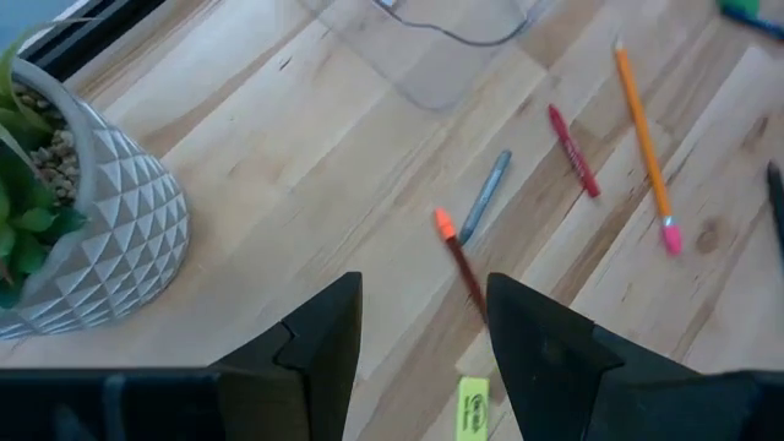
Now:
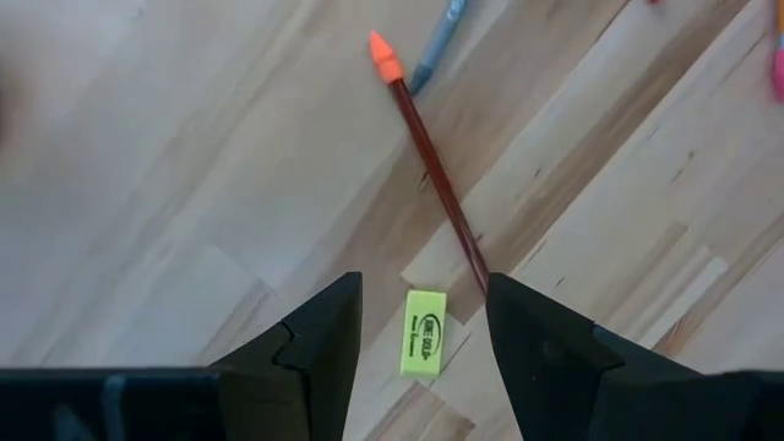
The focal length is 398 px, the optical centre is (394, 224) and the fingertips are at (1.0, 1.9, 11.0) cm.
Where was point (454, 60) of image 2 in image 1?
[484, 225]
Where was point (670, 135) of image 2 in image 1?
[615, 273]
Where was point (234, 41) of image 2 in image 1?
[352, 207]
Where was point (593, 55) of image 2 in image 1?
[564, 225]
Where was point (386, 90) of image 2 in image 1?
[445, 243]
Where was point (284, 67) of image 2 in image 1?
[382, 225]
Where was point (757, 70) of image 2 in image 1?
[655, 237]
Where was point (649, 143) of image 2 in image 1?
[604, 278]
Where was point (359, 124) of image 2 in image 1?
[427, 263]
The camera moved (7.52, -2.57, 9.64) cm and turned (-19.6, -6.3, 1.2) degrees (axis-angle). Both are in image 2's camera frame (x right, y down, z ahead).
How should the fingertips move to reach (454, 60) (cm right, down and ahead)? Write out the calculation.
Same point in image 1: (484, 225)
Lens distortion: small
With the camera's turn undone = (484, 225) rotated by (19.6, 6.3, -1.2) degrees = (538, 78)
Disparity in x = 538 − 454 = 84 px
Pixels from centre = 538 − 394 = 144 px
Depth = (focal length × move right − pixels from centre × move ahead) / disparity = (398 × 7.52 − 144 × 9.64) / 84 = (2992.96 − 1388.16) / 84 = 1604.8 / 84 = 19.1 cm
Right of the camera = (x − centre x) × depth / focal length = (454 − 394) × 19.1 / 398 = 2.9 cm
Down from the camera = (y − centre y) × depth / focal length = (60 − 224) × 19.1 / 398 = -7.9 cm
Offset = (right, down, depth) − fingertips = (2.9, -7.9, 19.1) − (1.0, 1.9, 11.0) = (1.9, -9.8, 8.1) cm
Between the fingers? no
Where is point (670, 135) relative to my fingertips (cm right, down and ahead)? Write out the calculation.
Same point in image 1: (615, 273)
Lens distortion: small
With the camera's turn undone = (615, 273) rotated by (19.6, 6.3, -1.2) degrees = (681, 128)
Disparity in x = 681 − 670 = 11 px
Pixels from centre = 681 − 394 = 287 px
Depth = (focal length × move right − pixels from centre × move ahead) / disparity = (398 × 7.52 − 287 × 9.64) / 11 = (2992.96 − 2766.68) / 11 = 226.28 / 11 = 20.6 cm
Right of the camera = (x − centre x) × depth / focal length = (670 − 394) × 20.6 / 398 = 14.3 cm
Down from the camera = (y − centre y) × depth / focal length = (135 − 224) × 20.6 / 398 = -4.6 cm
Offset = (right, down, depth) − fingertips = (14.3, -4.6, 20.6) − (1.0, 1.9, 11.0) = (13.3, -6.5, 9.6) cm
Between the fingers? no
